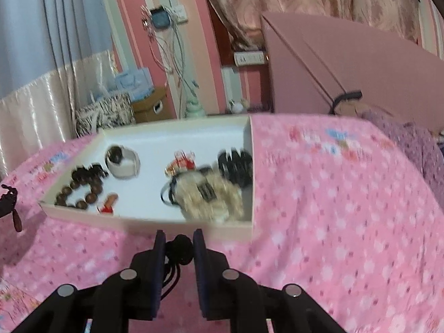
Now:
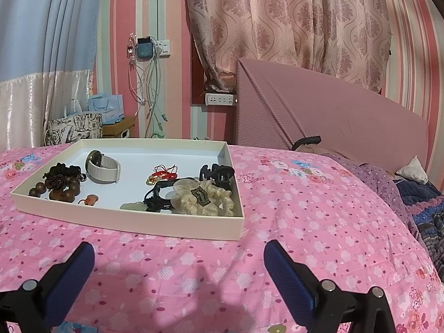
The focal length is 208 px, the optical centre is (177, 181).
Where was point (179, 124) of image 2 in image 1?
[212, 88]
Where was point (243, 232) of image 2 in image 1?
[257, 233]
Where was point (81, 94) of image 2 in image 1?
[106, 74]
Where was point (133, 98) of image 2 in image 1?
[159, 68]
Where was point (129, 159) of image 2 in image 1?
[149, 148]
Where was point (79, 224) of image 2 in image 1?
[99, 227]
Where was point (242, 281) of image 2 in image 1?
hidden
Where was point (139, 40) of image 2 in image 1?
[152, 11]
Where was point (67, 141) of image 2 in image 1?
[97, 126]
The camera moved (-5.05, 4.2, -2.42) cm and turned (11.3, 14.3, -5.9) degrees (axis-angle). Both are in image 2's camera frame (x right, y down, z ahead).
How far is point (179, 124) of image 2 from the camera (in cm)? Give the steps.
In image 1: (212, 88)
Lens distortion: too large to triangulate
Estimated depth ≈ 110.4 cm
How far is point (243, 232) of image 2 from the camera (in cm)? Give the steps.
In image 1: (257, 233)
Lens distortion: too large to triangulate
Estimated depth ≈ 22.6 cm
